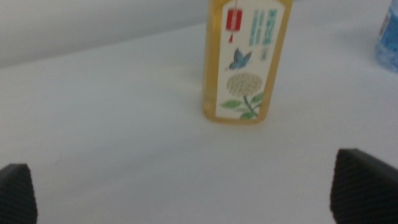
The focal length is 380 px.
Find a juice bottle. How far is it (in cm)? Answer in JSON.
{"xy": [247, 41], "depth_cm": 28.8}
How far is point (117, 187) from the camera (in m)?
0.299
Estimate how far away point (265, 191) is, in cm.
29.8
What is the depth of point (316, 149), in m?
0.332
